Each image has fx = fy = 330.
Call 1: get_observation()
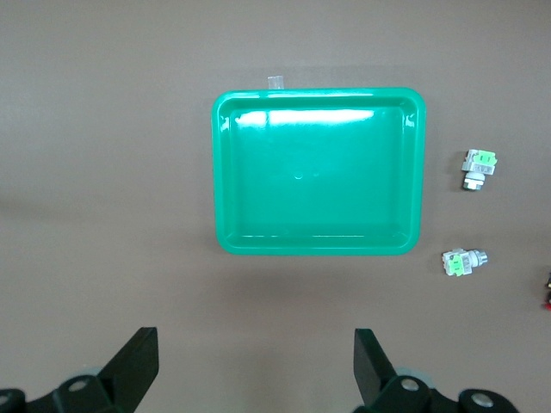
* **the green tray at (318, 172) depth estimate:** 21.9 in.
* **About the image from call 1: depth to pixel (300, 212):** 22.5 in.
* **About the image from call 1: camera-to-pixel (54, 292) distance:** 24.7 in.
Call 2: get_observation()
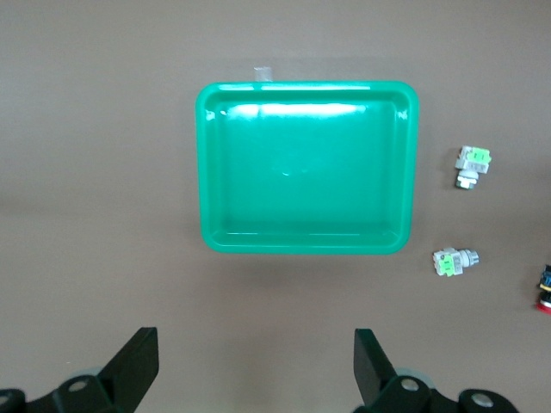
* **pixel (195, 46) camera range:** 19.9 in.
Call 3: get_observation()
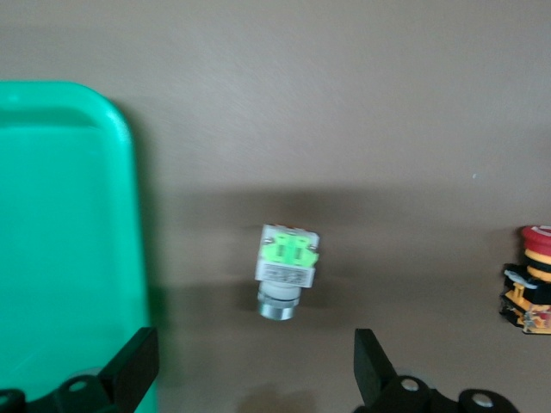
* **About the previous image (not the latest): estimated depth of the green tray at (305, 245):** 21.3 in.
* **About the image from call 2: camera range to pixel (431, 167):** 20.9 in.
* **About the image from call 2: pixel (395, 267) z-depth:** 22.5 in.
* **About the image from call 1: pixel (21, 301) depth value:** 25.0 in.
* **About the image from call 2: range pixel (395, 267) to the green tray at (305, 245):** 6.5 in.
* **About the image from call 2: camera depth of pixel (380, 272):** 22.6 in.
